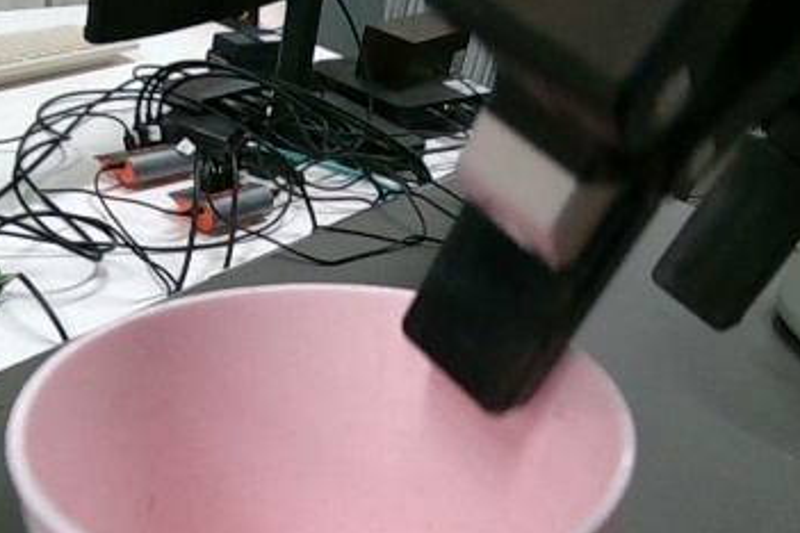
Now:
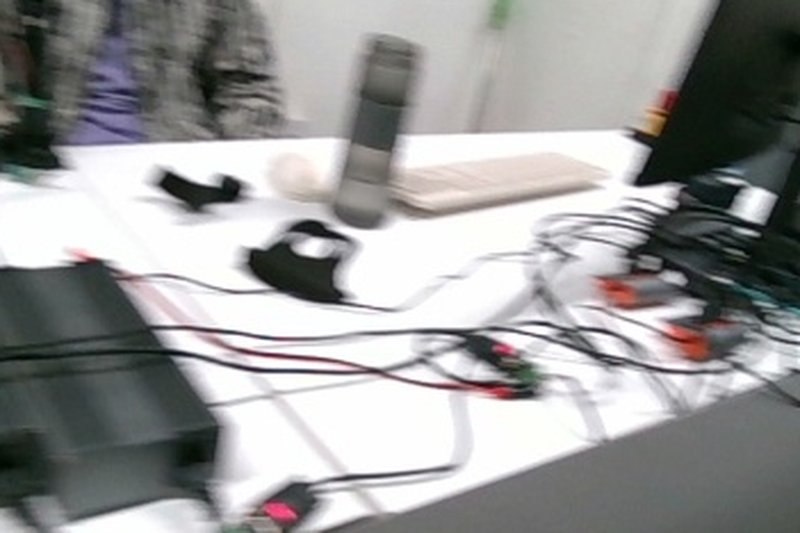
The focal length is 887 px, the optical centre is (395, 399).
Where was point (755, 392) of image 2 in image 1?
[267, 257]
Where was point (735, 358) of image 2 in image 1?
[254, 225]
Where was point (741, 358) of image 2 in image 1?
[261, 224]
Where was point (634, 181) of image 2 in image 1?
[87, 35]
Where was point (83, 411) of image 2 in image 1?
out of view
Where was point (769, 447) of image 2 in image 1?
hidden
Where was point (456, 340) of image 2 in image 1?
out of view
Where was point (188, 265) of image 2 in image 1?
out of view
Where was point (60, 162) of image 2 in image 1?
out of view
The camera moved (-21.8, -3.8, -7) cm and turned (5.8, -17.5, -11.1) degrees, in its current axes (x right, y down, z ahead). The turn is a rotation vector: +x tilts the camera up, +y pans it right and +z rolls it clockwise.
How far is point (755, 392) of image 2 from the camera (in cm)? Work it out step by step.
Match in image 1: (267, 257)
Lens distortion: small
Without the rotation = (267, 257) rotated by (-5.8, 17.5, 11.1) degrees = (560, 352)
Disparity in x = 560 - 755 = -195 px
Pixels from centre = 560 - 395 = 165 px
Depth = (focal length × move right - pixels from centre × move ahead) / disparity = (887 × (-21.8) - 165 × (-7)) / (-195) = (-19336.6 - (-1155)) / (-195) = -18181.6 / (-195) = 93.2 cm
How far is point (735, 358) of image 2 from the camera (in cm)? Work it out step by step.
Match in image 1: (254, 225)
Lens distortion: small
Without the rotation = (254, 225) rotated by (-5.8, 17.5, 11.1) degrees = (553, 319)
Disparity in x = 553 - 735 = -182 px
Pixels from centre = 553 - 395 = 158 px
Depth = (focal length × move right - pixels from centre × move ahead) / disparity = (887 × (-21.8) - 158 × (-7)) / (-182) = (-19336.6 - (-1106)) / (-182) = -18230.6 / (-182) = 100.2 cm
